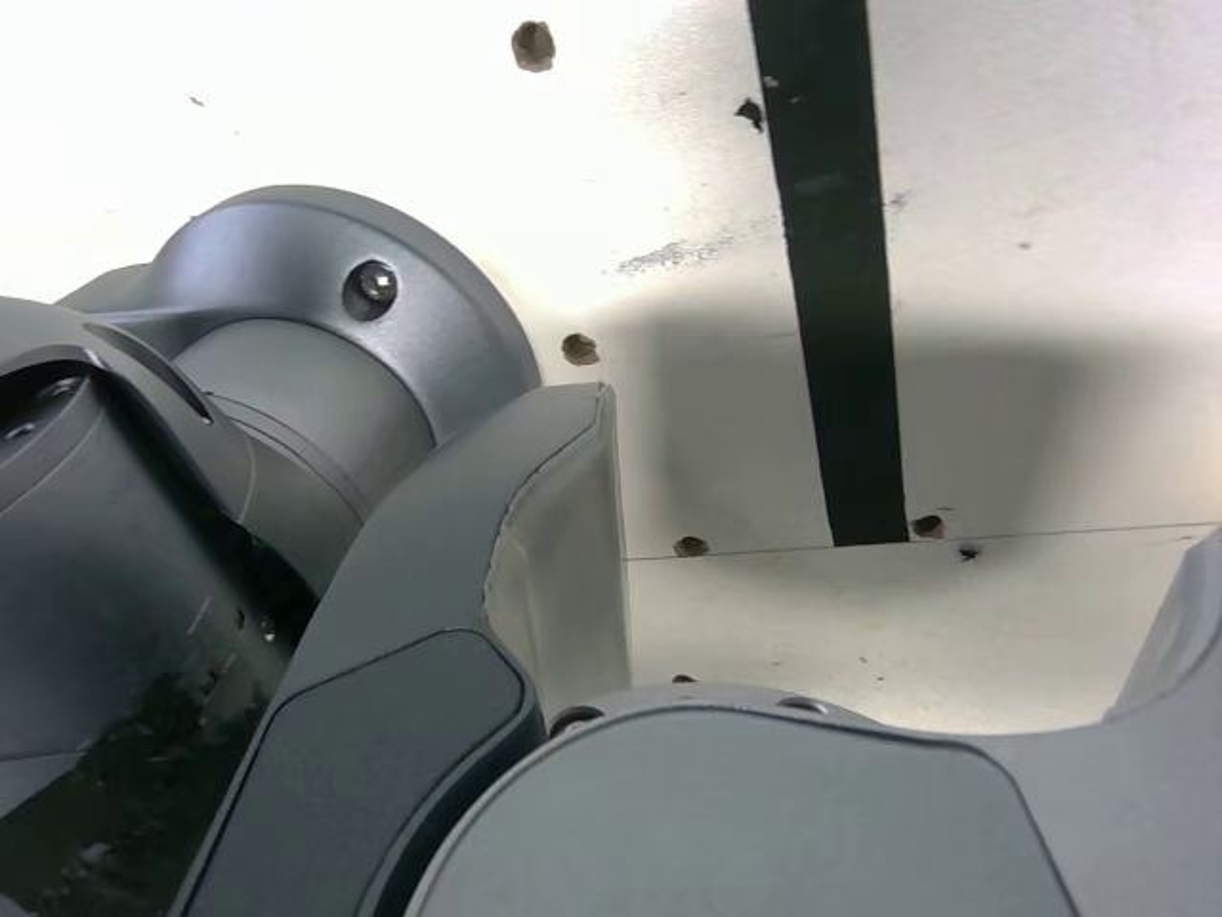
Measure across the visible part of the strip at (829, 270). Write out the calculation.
Real span ≈ 2.0 cm
Opposite edges: (791, 276), (886, 262)
Span in pixels = √((886 − 791)² + (276 − 262)²) = 96 px
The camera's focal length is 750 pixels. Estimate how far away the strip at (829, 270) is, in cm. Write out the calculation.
Depth = focal length × real span ÷ span in pixels = 750 × 2.0 ÷ 96 = 15.6 cm
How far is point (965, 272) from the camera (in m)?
0.155
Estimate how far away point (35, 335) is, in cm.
9.7
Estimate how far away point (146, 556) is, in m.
0.101
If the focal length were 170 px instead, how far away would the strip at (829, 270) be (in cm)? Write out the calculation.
Depth = focal length × real span ÷ span in pixels = 170 × 2.0 ÷ 96 = 3.5 cm
